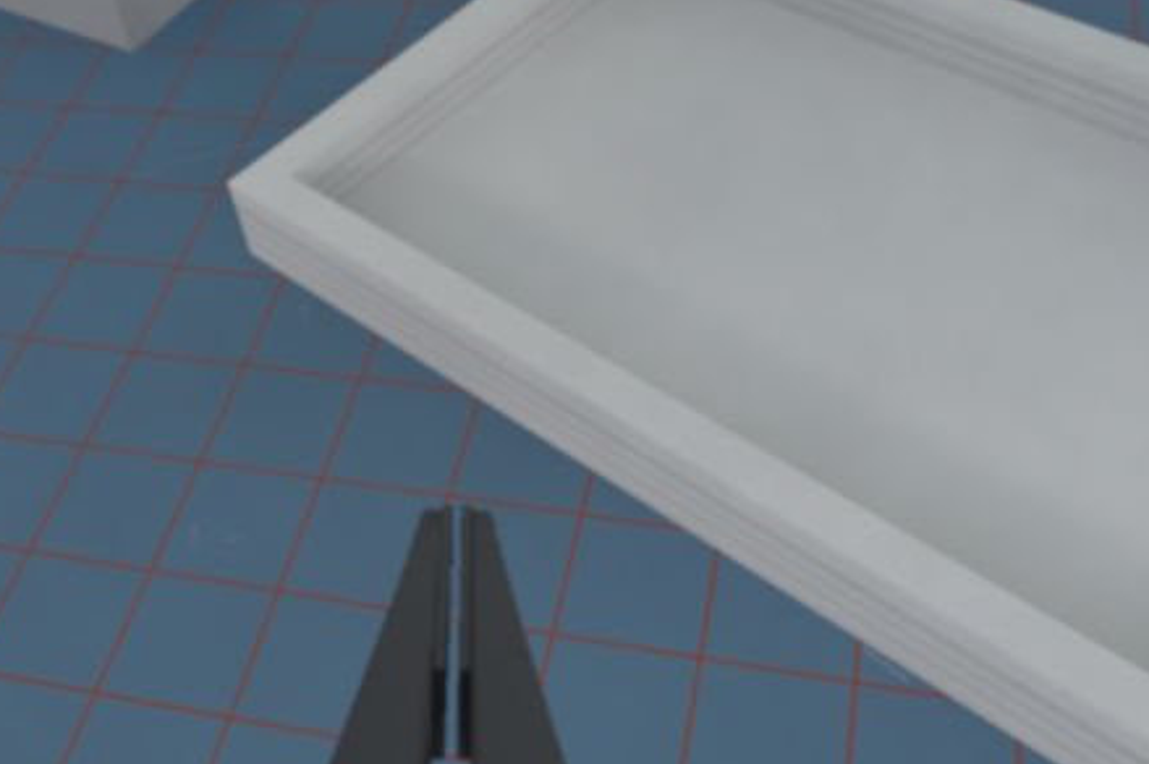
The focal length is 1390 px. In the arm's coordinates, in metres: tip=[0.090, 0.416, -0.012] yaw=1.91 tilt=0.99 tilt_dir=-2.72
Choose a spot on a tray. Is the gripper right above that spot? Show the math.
Tray: at (885, 323)
Going straight down, the gripper lands at: (505, 759)
Error right in the picture ~ 0.065 m
Error up in the picture ~ 0.073 m
Picture right, in the arm's axes = (cos(yaw), sin(yaw)) = (cos(1.91), sin(1.91)) = (-0.333, 0.943)
Picture up, in the arm's axes = (-sin(yaw), cos(yaw)) = (-0.943, -0.333)
Move = error right * picture right + error up * picture up = 0.065 * (-0.333, 0.943) + 0.073 * (-0.943, -0.333) = (-0.090, 0.037) m
Target = tip + move = (0.090, 0.416) + (-0.090, 0.037) = (0.000, 0.453) m
Distance to move = sqrt((-0.090)**2 + 0.037**2) = 0.097 m
Lined up (within 0.02 m)? 0.097 >= 0.02, so no
